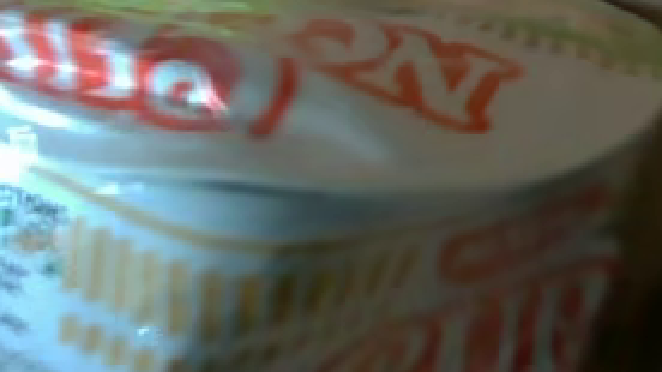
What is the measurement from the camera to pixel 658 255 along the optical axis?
4.60 inches

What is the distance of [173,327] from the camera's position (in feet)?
0.229

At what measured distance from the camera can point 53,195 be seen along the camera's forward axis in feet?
0.232

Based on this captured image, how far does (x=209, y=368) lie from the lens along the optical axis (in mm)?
72

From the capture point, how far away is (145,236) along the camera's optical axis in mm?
68

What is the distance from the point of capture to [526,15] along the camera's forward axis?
0.342 feet

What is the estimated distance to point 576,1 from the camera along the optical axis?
0.112 m

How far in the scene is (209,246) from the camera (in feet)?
0.222

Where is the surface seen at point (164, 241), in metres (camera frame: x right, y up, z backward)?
(-0.014, -0.005, -0.068)

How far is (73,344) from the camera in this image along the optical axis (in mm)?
73
